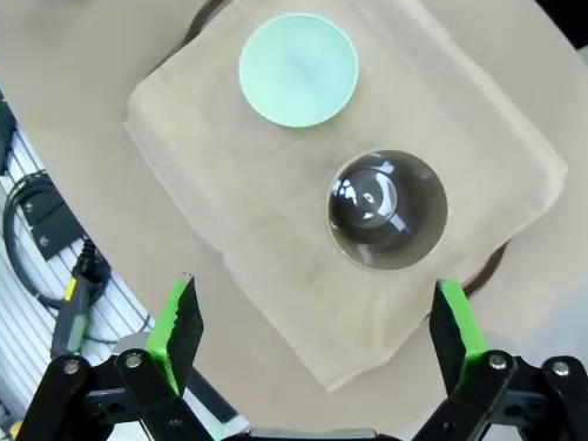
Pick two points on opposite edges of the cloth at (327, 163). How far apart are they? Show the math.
Actual span ≈ 34.3 cm
Edges: (223, 257), (458, 47)
Apparent span = √((458 - 223)² + (257 - 47)²) = 315 px
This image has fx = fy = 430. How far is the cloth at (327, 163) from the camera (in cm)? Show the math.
Distance = focal length × actual span / apparent span = 430 × 34.3 / 315 = 46.8 cm
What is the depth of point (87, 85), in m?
0.46
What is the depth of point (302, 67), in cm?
41.5
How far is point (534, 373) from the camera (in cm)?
8.8
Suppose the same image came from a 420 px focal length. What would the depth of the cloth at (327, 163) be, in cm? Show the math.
Distance = focal length × actual span / apparent span = 420 × 34.3 / 315 = 45.7 cm
